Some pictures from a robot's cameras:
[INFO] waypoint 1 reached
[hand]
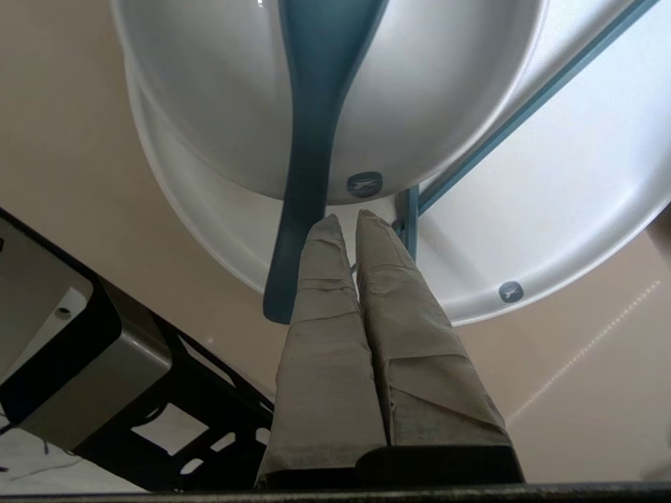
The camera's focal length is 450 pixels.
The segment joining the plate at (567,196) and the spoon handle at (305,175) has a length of 142 millimetres.
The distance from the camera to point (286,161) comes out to 146 millimetres.
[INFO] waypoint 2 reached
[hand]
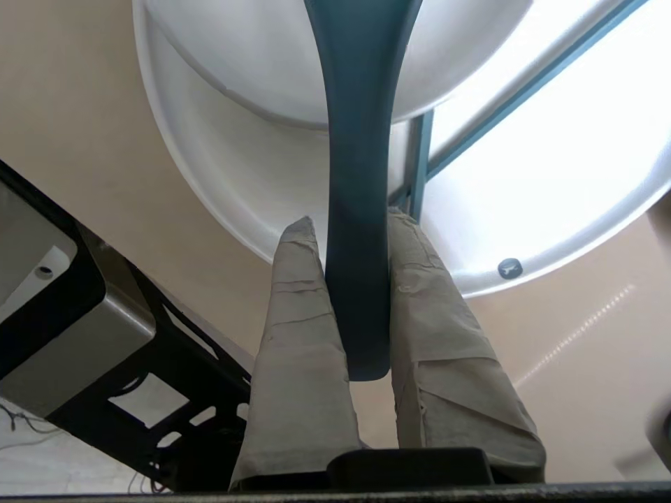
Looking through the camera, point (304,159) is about 207 millimetres away.
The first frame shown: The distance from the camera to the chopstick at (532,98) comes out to 186 millimetres.
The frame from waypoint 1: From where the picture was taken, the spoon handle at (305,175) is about 142 millimetres away.
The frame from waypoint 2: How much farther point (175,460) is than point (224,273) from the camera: 176 millimetres.
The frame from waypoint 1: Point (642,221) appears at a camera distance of 215 millimetres.
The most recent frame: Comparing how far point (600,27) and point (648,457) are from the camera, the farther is point (648,457).
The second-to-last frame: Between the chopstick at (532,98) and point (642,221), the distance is 85 millimetres.
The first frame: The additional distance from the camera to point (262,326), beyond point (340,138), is 114 millimetres.
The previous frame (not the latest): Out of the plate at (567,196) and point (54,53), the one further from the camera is the plate at (567,196).
